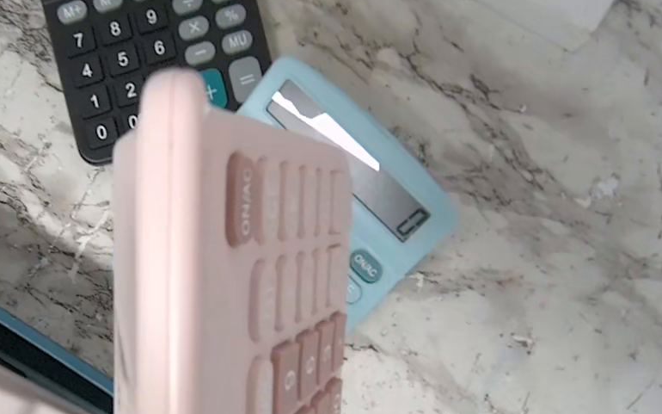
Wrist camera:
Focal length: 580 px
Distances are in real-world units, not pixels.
How far is the point at (340, 127) located from the point at (307, 3)? Answer in a sentence.
Between the point at (340, 127) and the point at (307, 3), the distance is 9.9 centimeters.
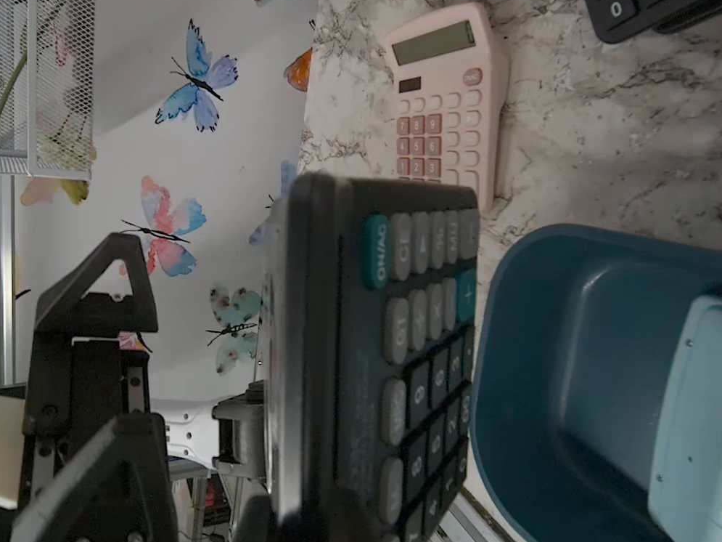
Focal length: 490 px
How far is the point at (614, 86) located from the point at (712, 447)? Answer in a sentence.
Between the point at (614, 86) and the point at (712, 447), the distance is 19.0 centimeters.
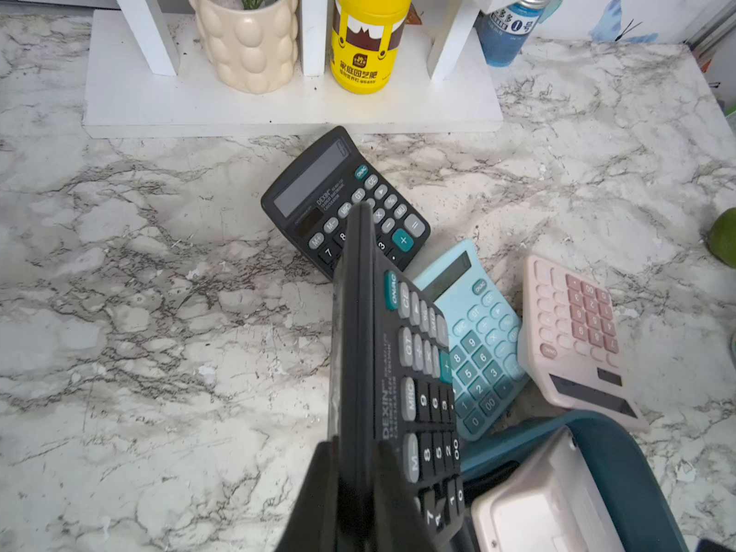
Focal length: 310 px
How far is the point at (393, 257) located from the point at (558, 32)? Answer in a sentence.
Between the point at (393, 257) and the point at (558, 32), the distance is 44.7 centimeters.
